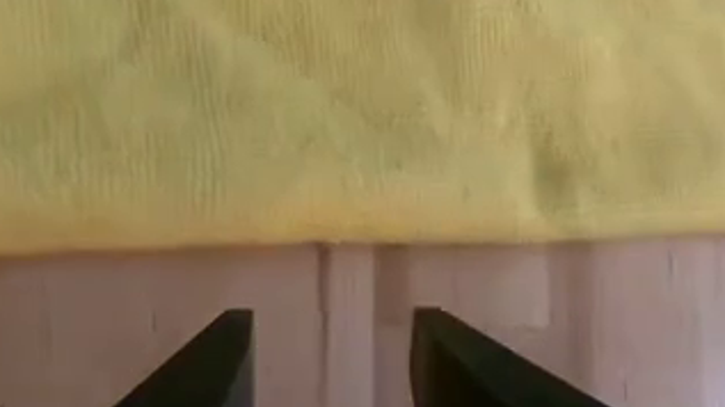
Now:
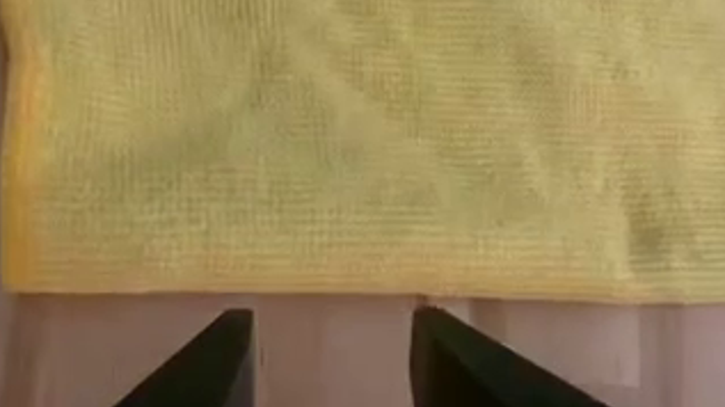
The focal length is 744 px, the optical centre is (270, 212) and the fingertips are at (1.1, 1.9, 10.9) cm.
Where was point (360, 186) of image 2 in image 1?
[247, 132]
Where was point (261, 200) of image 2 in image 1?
[139, 151]
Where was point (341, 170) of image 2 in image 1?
[227, 116]
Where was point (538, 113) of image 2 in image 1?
[437, 50]
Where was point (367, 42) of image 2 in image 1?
out of view
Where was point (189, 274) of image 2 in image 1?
[61, 231]
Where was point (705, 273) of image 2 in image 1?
[611, 208]
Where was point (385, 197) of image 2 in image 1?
[275, 143]
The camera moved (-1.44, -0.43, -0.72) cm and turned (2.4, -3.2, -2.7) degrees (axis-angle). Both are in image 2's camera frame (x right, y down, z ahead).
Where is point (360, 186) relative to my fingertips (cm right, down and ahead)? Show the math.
In image 1: (247, 132)
Lens distortion: small
Without the rotation = (247, 132) rotated by (-2.4, 3.2, 2.7) degrees = (292, 163)
Shift in x = 292 - 360 = -68 px
Pixels from centre = 292 - 270 = 22 px
Depth = (focal length · move right - pixels from centre · move ahead) / shift = (744 · (-1.44) - 22 · (-0.72)) / (-68) = (-1071.36 - (-15.84)) / (-68) = -1055.52 / (-68) = 15.5 cm
Right of the camera = (x - centre x) · depth / focal length = (360 - 270) · 15.5 / 744 = 1.9 cm
Down from the camera = (y - centre y) · depth / focal length = (186 - 212) · 15.5 / 744 = -0.5 cm
From the fingertips = (right, down, depth) - fingertips = (1.9, -0.5, 15.5) - (1.1, 1.9, 10.9) = (0.8, -2.4, 4.6) cm
If I closed now, would that point be between the fingertips? no
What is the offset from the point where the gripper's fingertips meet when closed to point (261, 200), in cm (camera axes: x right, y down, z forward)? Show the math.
In image 1: (139, 151)
Lens distortion: small
Without the rotation = (139, 151) rotated by (-2.4, 3.2, 2.7) degrees = (184, 178)
Shift in x = 184 - 261 = -77 px
Pixels from centre = 184 - 270 = -86 px
Depth = (focal length · move right - pixels from centre · move ahead) / shift = (744 · (-1.44) - (-86) · (-0.72)) / (-77) = (-1071.36 - 61.92) / (-77) = -1133.28 / (-77) = 14.7 cm
Right of the camera = (x - centre x) · depth / focal length = (261 - 270) · 14.7 / 744 = -0.2 cm
Down from the camera = (y - centre y) · depth / focal length = (200 - 212) · 14.7 / 744 = -0.2 cm
From the fingertips = (right, down, depth) - fingertips = (-0.2, -0.2, 14.7) - (1.1, 1.9, 10.9) = (-1.3, -2.1, 3.8) cm
If I closed now, would that point be between the fingertips? no
